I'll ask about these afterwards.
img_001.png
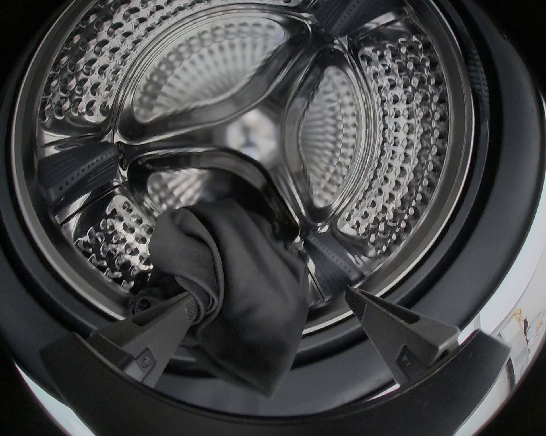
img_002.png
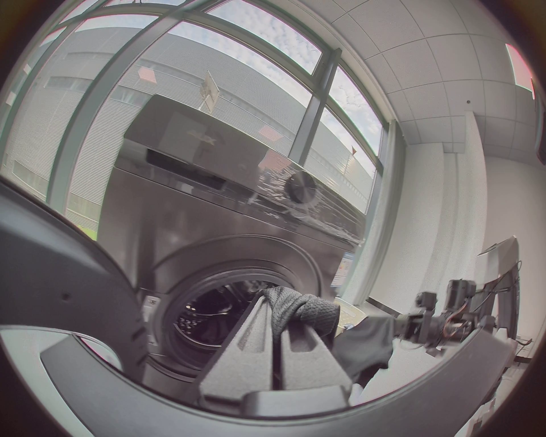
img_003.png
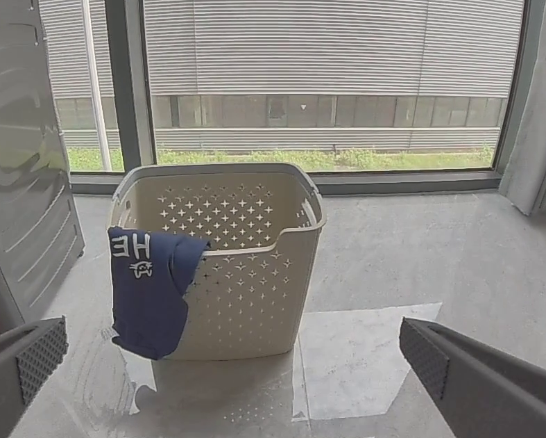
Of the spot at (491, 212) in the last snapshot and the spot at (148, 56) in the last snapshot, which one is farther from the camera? The spot at (491, 212) in the last snapshot.
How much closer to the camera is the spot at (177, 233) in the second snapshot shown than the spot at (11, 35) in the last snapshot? 363 millimeters.
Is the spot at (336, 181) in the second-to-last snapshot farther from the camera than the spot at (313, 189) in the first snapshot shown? Yes.
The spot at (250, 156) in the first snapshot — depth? 217 millimeters.
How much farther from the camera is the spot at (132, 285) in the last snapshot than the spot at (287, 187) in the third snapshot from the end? 301 millimeters.
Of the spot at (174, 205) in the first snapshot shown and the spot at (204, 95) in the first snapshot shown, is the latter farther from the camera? No.
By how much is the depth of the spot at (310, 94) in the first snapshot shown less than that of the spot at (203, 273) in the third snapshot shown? 414 millimeters.
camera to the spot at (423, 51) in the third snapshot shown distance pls 1166 millimeters.
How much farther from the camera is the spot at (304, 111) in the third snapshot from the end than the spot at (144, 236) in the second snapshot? 33 millimeters.
